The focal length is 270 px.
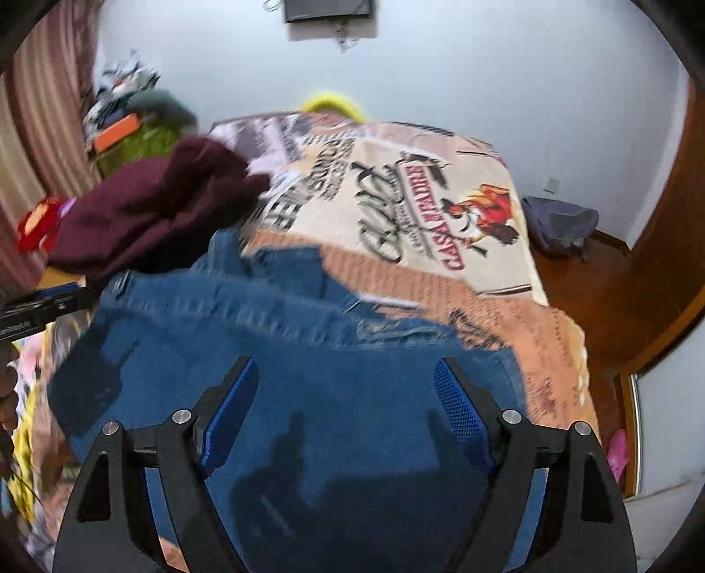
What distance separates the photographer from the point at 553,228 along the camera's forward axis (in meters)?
0.975

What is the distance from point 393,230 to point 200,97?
156.3cm

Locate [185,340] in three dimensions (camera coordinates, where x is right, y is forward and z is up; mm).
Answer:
(-152, 227, -47)

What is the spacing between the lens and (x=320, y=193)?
0.434 meters

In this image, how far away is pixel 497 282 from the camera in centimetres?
36.5

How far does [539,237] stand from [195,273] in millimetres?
1365

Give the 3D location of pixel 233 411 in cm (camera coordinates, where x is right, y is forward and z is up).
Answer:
(-3.8, 8.2, -4.1)

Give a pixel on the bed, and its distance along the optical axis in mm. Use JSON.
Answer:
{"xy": [440, 211], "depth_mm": 448}

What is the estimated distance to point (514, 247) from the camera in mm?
406

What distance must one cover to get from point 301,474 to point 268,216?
0.303 m

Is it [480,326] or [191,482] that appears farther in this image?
[480,326]

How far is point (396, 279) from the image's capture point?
0.317 metres

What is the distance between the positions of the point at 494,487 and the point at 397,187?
0.498 m

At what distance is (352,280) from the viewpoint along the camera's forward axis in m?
0.304

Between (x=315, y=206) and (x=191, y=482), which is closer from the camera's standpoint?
(x=191, y=482)

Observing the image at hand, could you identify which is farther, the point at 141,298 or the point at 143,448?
the point at 141,298

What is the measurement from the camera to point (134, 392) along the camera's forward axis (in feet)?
0.609

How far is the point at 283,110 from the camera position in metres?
1.169
